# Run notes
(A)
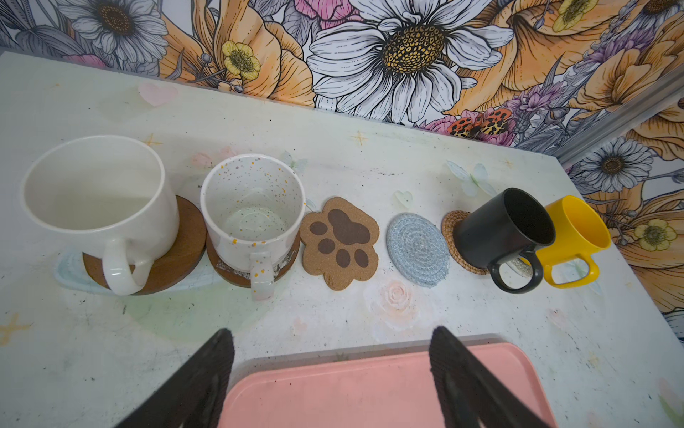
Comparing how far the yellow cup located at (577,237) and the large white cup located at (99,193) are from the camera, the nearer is the large white cup.
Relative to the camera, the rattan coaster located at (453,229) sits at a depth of 0.401 m.
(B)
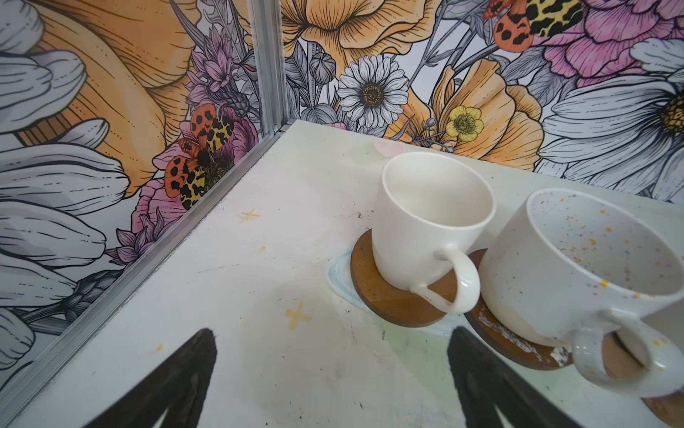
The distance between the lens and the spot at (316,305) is 0.227 m.
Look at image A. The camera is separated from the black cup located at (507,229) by 0.308 m.
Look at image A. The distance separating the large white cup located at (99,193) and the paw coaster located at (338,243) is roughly 0.251 m.
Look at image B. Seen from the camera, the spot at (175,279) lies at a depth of 0.236 m.
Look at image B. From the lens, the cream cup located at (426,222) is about 0.149 m away.
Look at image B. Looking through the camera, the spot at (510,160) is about 0.431 m away.
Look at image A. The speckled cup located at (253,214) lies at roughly 0.295 m from the camera.
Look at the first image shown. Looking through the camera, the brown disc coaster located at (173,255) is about 0.258 m away.
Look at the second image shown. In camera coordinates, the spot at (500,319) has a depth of 0.205 m.
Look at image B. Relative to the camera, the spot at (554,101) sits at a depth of 0.359 m.
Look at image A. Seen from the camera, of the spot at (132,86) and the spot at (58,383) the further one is the spot at (132,86).
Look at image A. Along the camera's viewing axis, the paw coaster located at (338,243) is 0.329 m out.
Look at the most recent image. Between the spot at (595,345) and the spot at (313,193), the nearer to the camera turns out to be the spot at (595,345).
